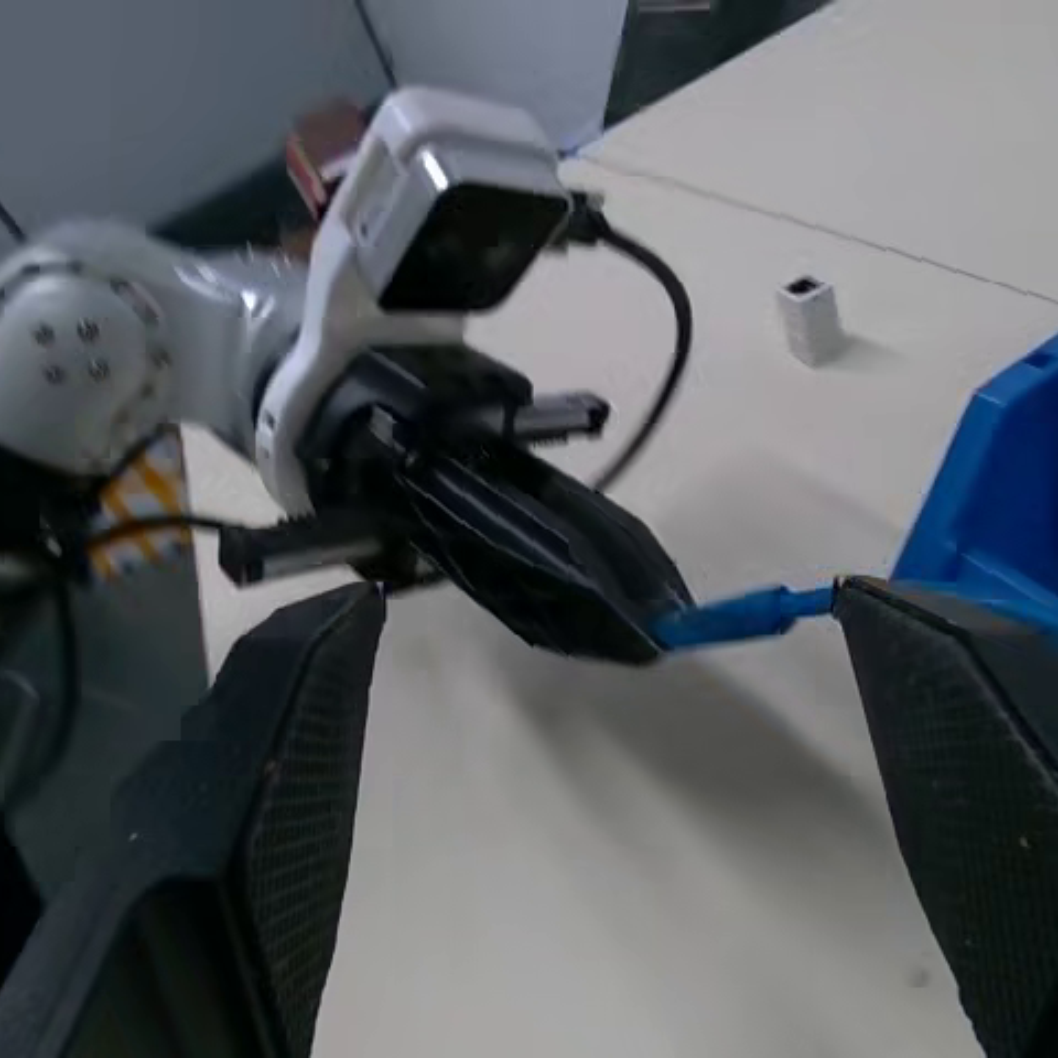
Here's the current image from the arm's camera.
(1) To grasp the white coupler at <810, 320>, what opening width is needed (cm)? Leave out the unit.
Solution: 2.4
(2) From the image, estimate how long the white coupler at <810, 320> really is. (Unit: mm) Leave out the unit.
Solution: 41
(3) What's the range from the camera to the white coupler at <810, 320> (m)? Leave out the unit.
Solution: 0.374
